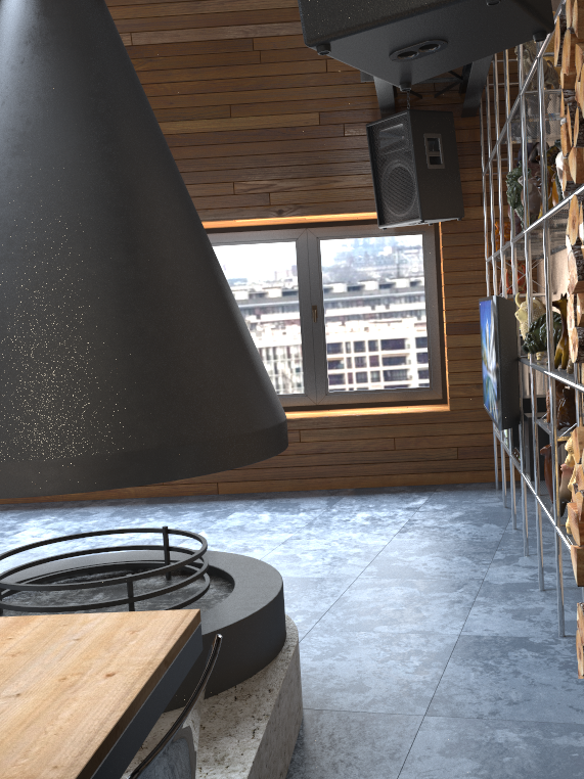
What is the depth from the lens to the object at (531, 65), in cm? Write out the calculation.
Edges: (546, 39), (546, 90)
True span parallel to the image plane: about 21.9 cm
Span in pixels = 90 - 39 = 51 px
Focal length: about 910 px
Distance from the camera = focal length * true span / span in pixels = 910 * 21.9 / 51 = 390.8 cm
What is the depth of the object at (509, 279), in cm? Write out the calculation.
Edges: (509, 260), (509, 294)
True span parallel to the image plane: about 22.5 cm
Span in pixels = 294 - 260 = 34 px
Distance from the camera = focal length * true span / span in pixels = 910 * 22.5 / 34 = 602.2 cm
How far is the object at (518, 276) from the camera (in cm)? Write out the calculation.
Edges: (509, 260), (510, 294)
True span parallel to the image plane: about 21.7 cm
Span in pixels = sqrt((510 - 509)^2 + (294 - 260)^2) = 34 px
Distance from the camera = focal length * true span / span in pixels = 910 * 21.7 / 34 = 580.8 cm
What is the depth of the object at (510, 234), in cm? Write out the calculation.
Edges: (497, 218), (497, 251)
True span parallel to the image plane: about 20.3 cm
Span in pixels = 251 - 218 = 33 px
Distance from the camera = focal length * true span / span in pixels = 910 * 20.3 / 33 = 559.8 cm
